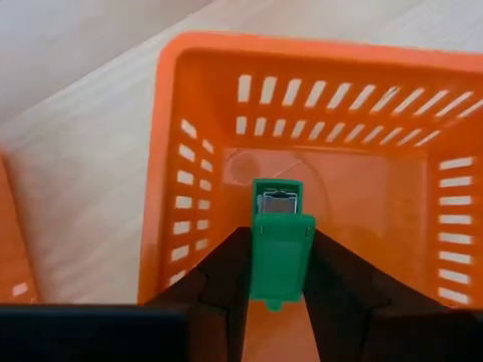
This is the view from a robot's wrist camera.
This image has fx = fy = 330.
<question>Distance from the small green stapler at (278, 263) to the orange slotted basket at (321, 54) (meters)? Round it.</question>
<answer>distance from the orange slotted basket at (321, 54) to the small green stapler at (278, 263) is roughly 0.06 metres</answer>
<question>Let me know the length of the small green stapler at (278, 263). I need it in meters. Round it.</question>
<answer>The length of the small green stapler at (278, 263) is about 0.04 metres.</answer>
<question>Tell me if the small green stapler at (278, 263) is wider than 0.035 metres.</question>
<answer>no</answer>
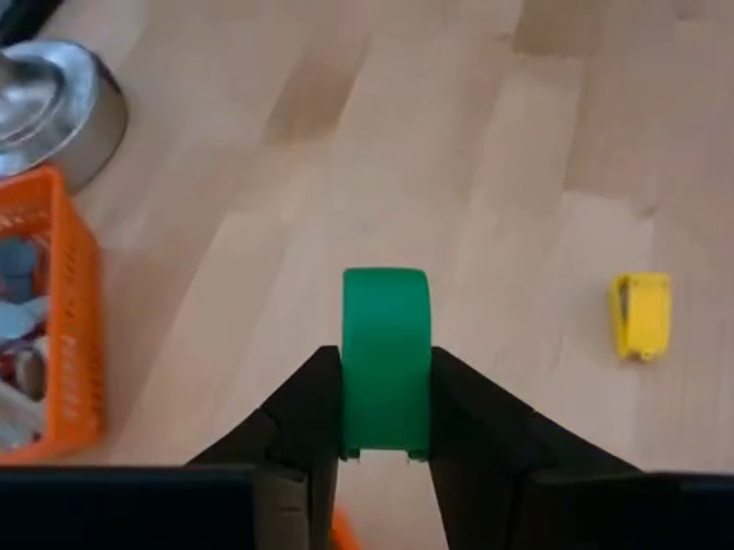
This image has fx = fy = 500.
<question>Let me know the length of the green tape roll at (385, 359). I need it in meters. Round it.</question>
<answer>The length of the green tape roll at (385, 359) is about 0.04 metres.</answer>
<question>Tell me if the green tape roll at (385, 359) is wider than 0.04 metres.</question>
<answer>no</answer>
